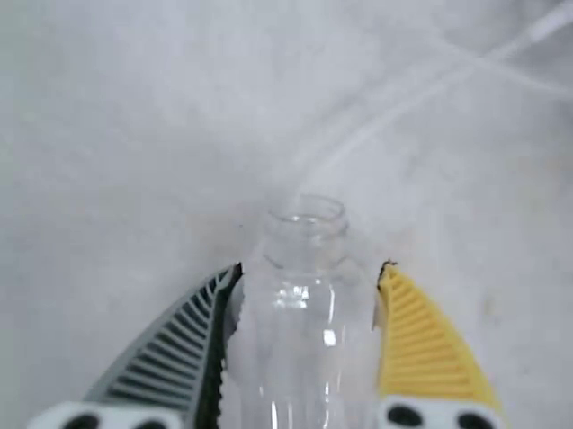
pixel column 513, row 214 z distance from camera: 133 mm
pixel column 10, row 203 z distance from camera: 139 mm
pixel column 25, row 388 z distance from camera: 155 mm
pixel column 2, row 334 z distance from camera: 150 mm
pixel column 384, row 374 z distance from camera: 87 mm
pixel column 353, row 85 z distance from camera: 126 mm
